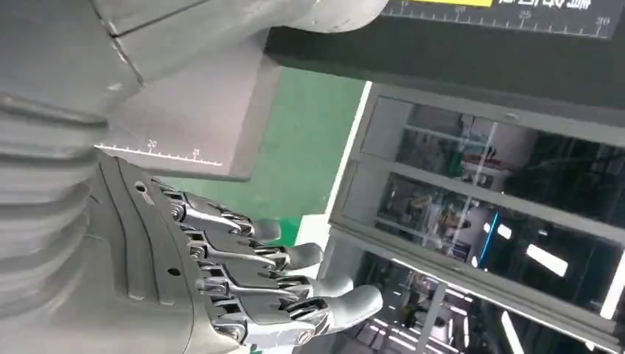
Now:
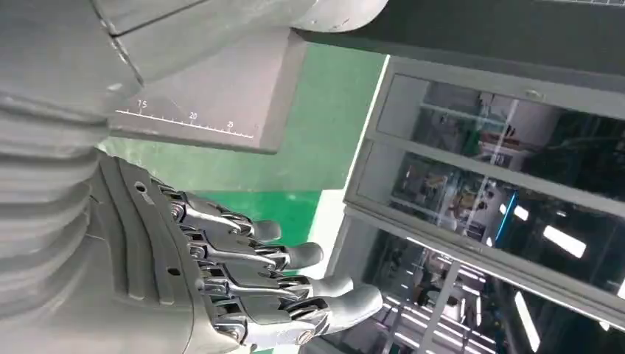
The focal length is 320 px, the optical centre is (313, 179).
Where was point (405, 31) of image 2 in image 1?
[377, 58]
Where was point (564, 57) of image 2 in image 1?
[536, 88]
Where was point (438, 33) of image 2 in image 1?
[411, 61]
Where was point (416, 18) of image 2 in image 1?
[388, 45]
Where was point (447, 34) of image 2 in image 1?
[420, 61]
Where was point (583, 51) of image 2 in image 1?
[554, 81]
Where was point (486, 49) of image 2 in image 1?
[458, 77]
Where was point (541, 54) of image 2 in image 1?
[513, 83]
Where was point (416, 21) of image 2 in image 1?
[388, 48]
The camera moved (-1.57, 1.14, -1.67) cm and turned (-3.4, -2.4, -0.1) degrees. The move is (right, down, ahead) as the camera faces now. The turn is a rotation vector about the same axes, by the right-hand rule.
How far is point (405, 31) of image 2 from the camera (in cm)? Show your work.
Match in image 1: (377, 58)
Lens distortion: small
Without the rotation = (377, 58) rotated by (3.4, 2.4, 0.1) degrees = (393, 35)
Parallax in x = 393 - 405 = -12 px
Pixels from centre = 393 - 313 = 80 px
Depth = (focal length × move right - pixels from centre × move ahead) / parallax = (320 × (-1.57) - 80 × (-1.67)) / (-12) = (-502.4 - (-133.6)) / (-12) = -368.8 / (-12) = 30.7 cm
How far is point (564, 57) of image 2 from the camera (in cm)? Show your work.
Match in image 1: (536, 88)
Lens distortion: small
Without the rotation = (536, 88) rotated by (3.4, 2.4, 0.1) degrees = (561, 64)
Parallax in y = 64 - 57 = 7 px, too small to triangulate
Depth by eye ≈ 24.4 cm
